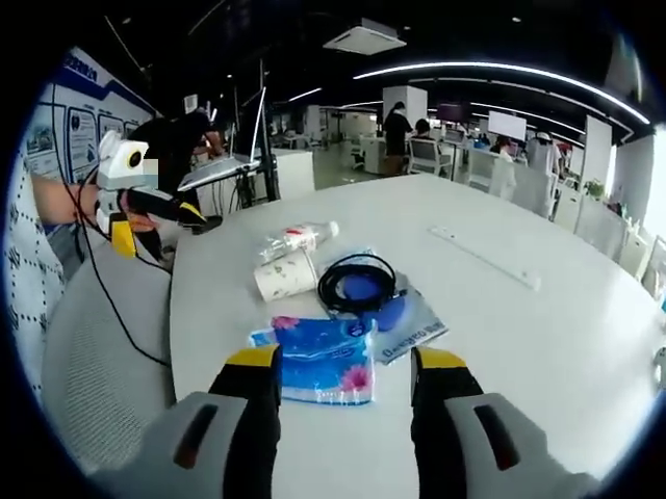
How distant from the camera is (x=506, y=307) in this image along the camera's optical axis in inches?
11.11

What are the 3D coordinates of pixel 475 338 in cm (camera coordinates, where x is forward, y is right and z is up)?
(24.4, 17.9, -11.5)

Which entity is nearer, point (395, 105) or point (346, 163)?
point (395, 105)

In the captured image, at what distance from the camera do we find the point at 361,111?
16.269ft

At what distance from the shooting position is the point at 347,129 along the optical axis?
196.27 inches

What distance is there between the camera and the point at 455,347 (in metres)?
0.24

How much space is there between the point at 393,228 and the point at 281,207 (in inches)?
14.04

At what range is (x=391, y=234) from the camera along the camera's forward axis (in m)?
0.50

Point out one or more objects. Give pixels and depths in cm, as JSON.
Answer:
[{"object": "bottle", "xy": [297, 239], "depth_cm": 38.6}, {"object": "table", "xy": [500, 343], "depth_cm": 22.8}]

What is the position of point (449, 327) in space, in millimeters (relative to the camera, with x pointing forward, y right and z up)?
(265, 145, -102)

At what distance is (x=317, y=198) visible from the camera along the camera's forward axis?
2.392 feet

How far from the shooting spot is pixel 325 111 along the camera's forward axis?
16.211ft

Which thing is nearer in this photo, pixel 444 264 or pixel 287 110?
pixel 444 264

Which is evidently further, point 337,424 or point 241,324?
point 241,324

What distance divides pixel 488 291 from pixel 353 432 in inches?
12.16

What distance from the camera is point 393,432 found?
15.6 centimetres

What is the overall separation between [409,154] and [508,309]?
10.222 ft

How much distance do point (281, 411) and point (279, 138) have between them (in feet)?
18.86
